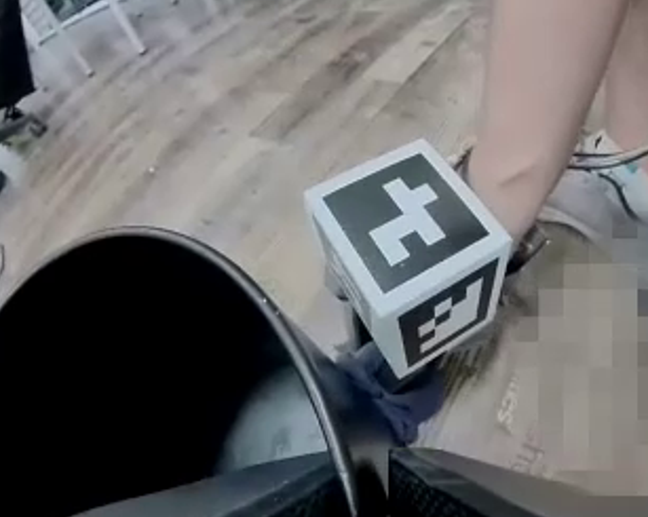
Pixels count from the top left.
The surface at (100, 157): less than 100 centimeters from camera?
Yes.
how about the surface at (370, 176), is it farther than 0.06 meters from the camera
Yes.
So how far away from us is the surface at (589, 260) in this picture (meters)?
About 0.306 meters.
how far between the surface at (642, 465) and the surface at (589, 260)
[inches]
About 9.6 inches.
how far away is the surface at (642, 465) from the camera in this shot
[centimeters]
About 18.0 centimeters.
